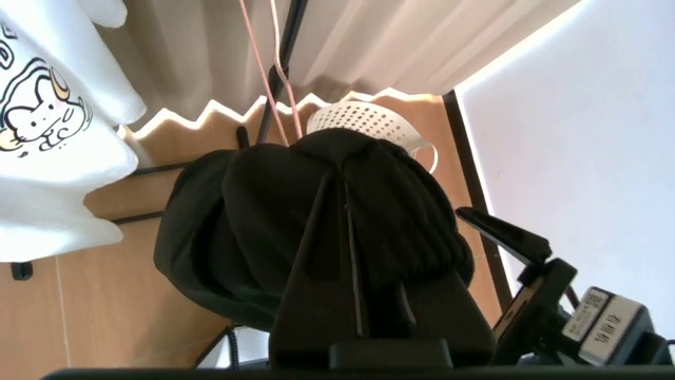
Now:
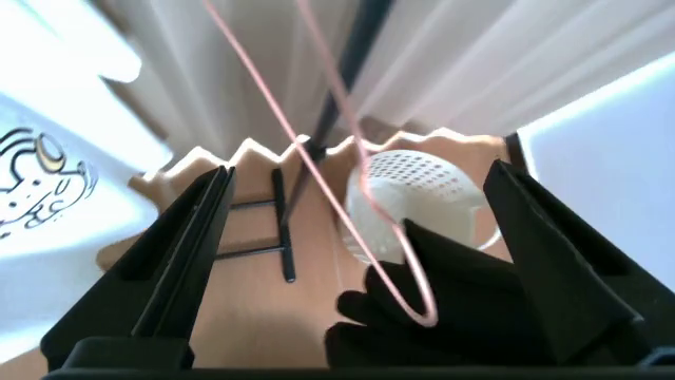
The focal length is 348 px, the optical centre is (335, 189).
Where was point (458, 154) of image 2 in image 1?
[403, 111]
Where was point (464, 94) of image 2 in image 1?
[402, 51]
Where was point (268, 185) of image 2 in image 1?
[233, 142]
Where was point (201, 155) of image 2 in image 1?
[169, 117]
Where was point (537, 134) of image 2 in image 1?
[469, 92]
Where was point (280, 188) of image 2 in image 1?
[244, 144]
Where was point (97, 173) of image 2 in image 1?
[91, 110]
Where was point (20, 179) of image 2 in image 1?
[41, 101]
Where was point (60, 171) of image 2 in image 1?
[67, 100]
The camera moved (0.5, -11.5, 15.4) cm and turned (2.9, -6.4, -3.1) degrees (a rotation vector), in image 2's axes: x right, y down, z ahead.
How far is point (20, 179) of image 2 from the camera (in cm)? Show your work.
In image 1: (41, 101)
Lens distortion: small
With the camera's turn undone = (41, 101) rotated by (-2.9, 6.4, 3.1) degrees = (109, 112)
Shift in x = 109 - 20 = 89 px
Pixels from centre = 109 - 335 = -226 px
Depth = (focal length · move right - pixels from centre · move ahead) / shift = (348 · 0.5 - (-226) · 15.4) / 89 = (174 - (-3480.4)) / 89 = 3654.4 / 89 = 41.1 cm
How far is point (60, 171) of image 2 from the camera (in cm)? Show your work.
In image 1: (67, 100)
Lens distortion: small
With the camera's turn undone = (67, 100) rotated by (-2.9, 6.4, 3.1) degrees = (131, 112)
Shift in x = 131 - 60 = 71 px
Pixels from centre = 131 - 335 = -204 px
Depth = (focal length · move right - pixels from centre · move ahead) / shift = (348 · 0.5 - (-204) · 15.4) / 71 = (174 - (-3141.6)) / 71 = 3315.6 / 71 = 46.7 cm
